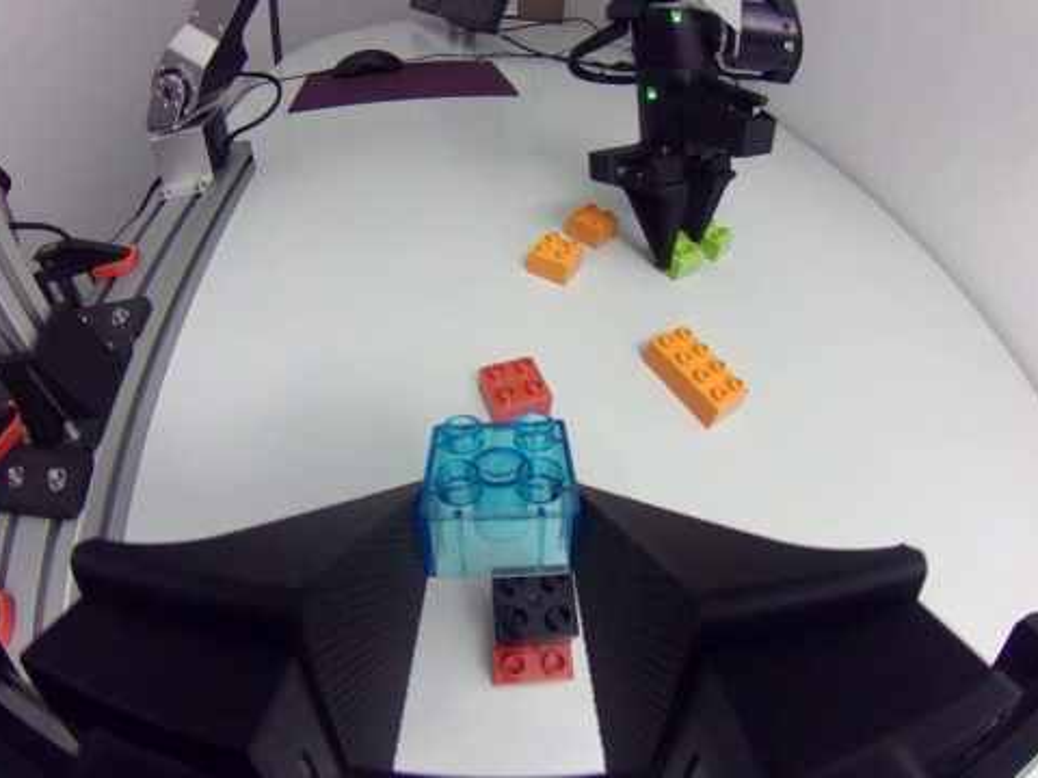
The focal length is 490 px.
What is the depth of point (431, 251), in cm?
37.5
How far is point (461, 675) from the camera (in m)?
0.180
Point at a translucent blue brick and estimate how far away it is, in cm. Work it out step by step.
Location: (500, 498)
Edges: (419, 497), (575, 492)
Span in pixels = √((575 − 419)² + (497 − 492)²) = 156 px
True span ≈ 3.2 cm
Distance = focal length × true span ÷ span in pixels = 490 × 3.2 ÷ 156 = 10.1 cm
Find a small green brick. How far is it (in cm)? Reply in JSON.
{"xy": [716, 238], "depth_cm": 38.9}
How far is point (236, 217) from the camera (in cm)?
40.3
